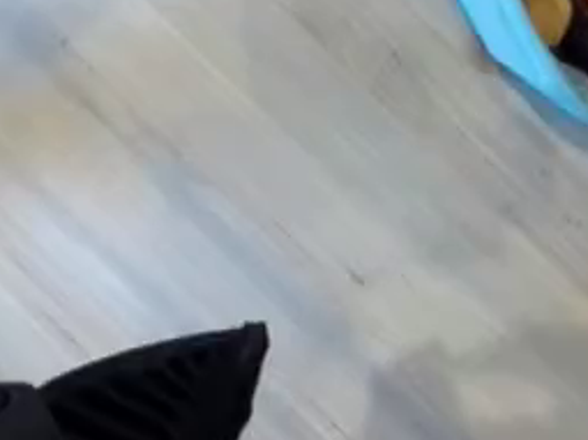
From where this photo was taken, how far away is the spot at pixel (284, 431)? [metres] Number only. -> 0.438
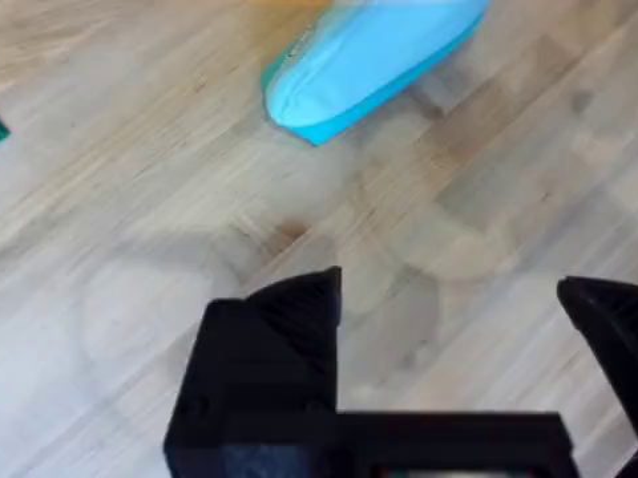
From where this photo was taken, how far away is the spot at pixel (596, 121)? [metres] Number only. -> 0.464
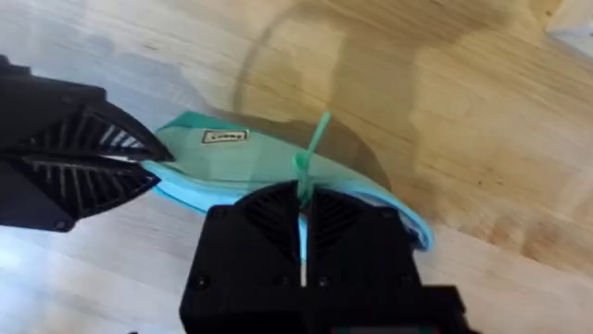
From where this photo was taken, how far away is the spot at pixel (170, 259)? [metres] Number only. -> 0.347
